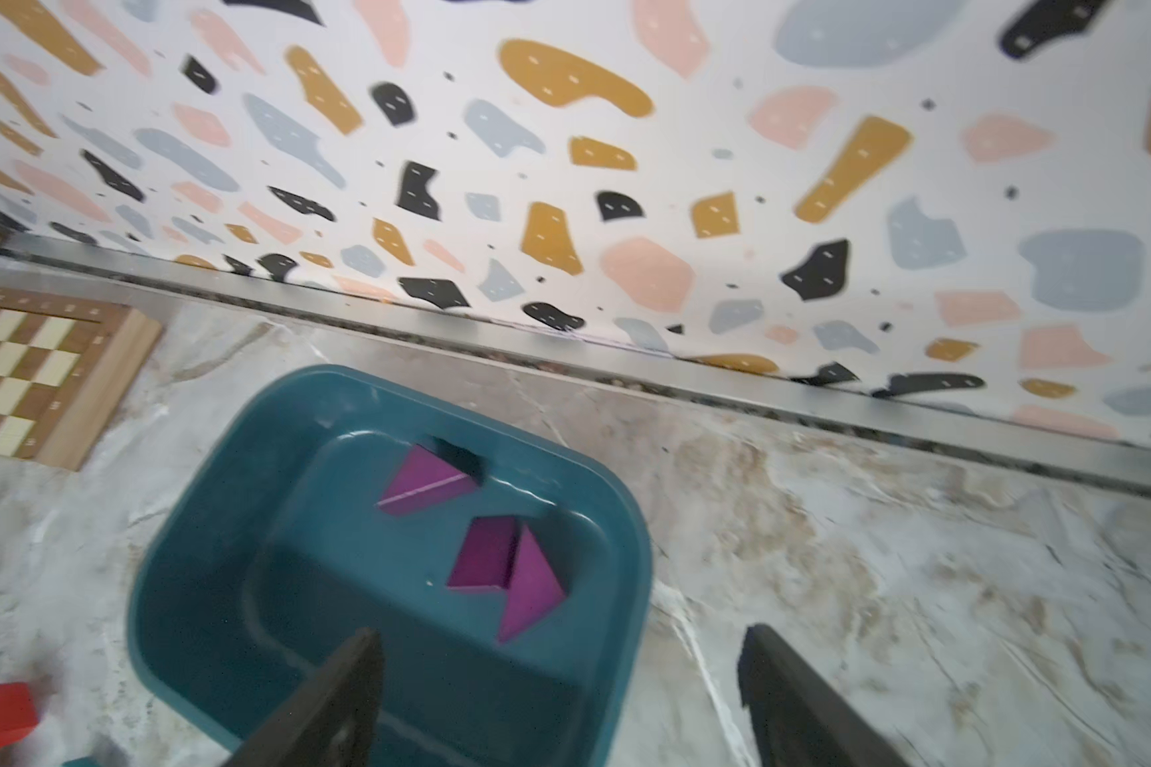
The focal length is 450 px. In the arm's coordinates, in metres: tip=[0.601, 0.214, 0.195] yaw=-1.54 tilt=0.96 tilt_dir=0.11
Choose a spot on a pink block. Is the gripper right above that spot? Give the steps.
Pink block: at (535, 593)
Going straight down, the gripper lands at: (602, 650)
Offset right in the picture ~ -0.033 m
Offset up in the picture ~ 0.025 m
Picture right, in the arm's axes = (cos(yaw), sin(yaw)) = (cos(-1.54), sin(-1.54)) = (0.031, -1.000)
Picture up, in the arm's axes = (-sin(yaw), cos(yaw)) = (1.000, 0.031)
Move = offset right * picture right + offset up * picture up = -0.033 * (0.031, -1.000) + 0.025 * (1.000, 0.031) = (0.024, 0.034) m
Target = tip + move = (0.601, 0.214) + (0.024, 0.034) = (0.625, 0.248) m
Distance to move = sqrt(0.024**2 + 0.034**2) = 0.042 m
Lined up (within 0.02 m)? 0.042 >= 0.02, so no
